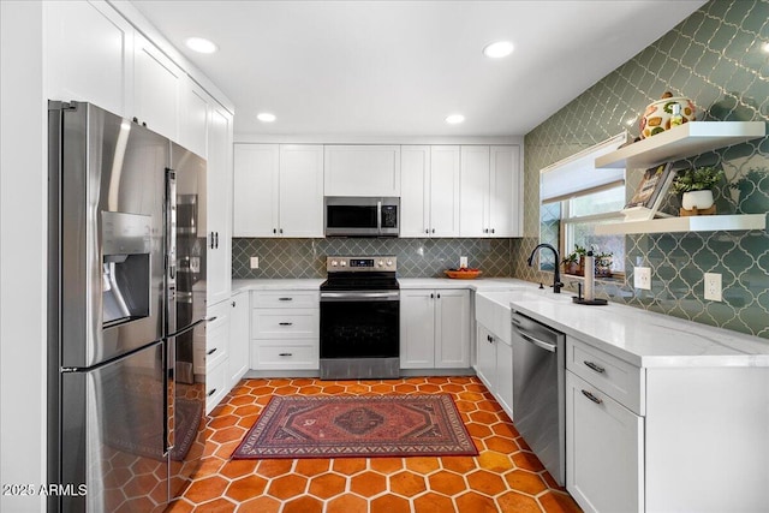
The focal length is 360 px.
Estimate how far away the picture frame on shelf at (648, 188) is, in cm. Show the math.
Opposite edges: (668, 162), (634, 220)
Actual span ≈ 32.2 cm
Span in pixels = sqrt((668 - 634)^2 + (220 - 162)^2) = 67 px
Depth = focal length * actual span / span in pixels = 360 * 32.2 / 67 = 173.0 cm
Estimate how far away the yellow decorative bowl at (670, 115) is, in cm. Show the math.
Opposite edges: (640, 123), (694, 103)
Actual span ≈ 25.8 cm
Span in pixels = sqrt((694 - 640)^2 + (123 - 103)^2) = 58 px
Depth = focal length * actual span / span in pixels = 360 * 25.8 / 58 = 160.1 cm
